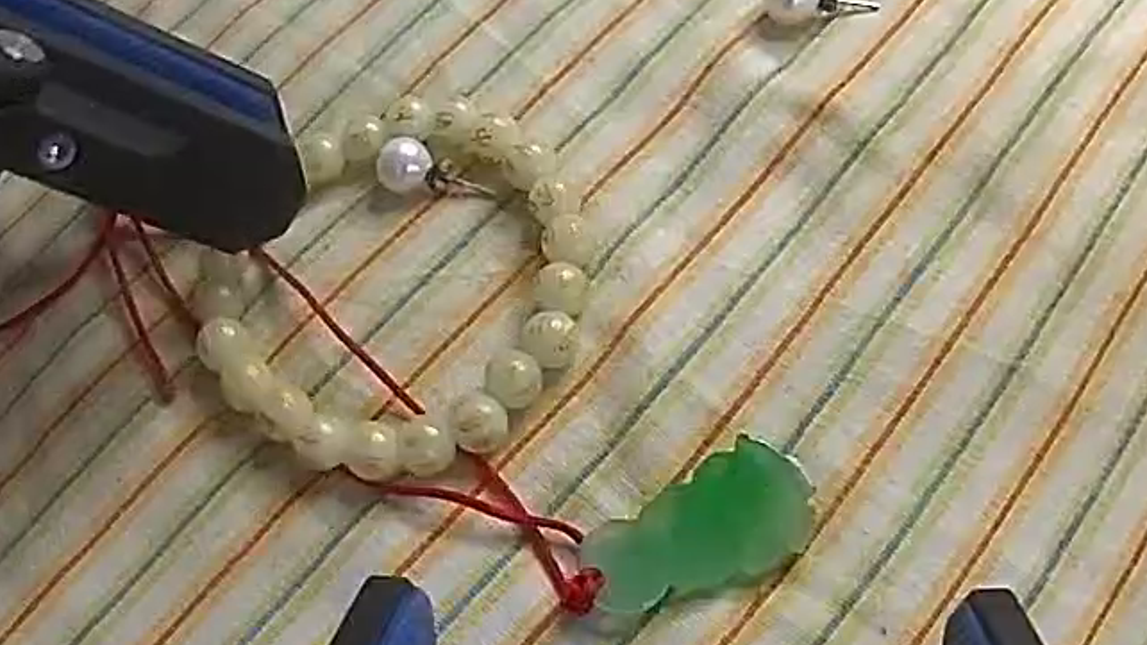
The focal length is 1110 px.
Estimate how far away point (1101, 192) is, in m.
0.157
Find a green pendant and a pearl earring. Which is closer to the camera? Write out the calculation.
Green pendant: pixel (706, 531), depth: about 13.6 cm
Pearl earring: pixel (406, 161), depth: about 16.1 cm
Depths: 13.6 < 16.1
Closer: green pendant
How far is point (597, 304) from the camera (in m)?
0.153
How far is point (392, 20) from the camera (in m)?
0.178
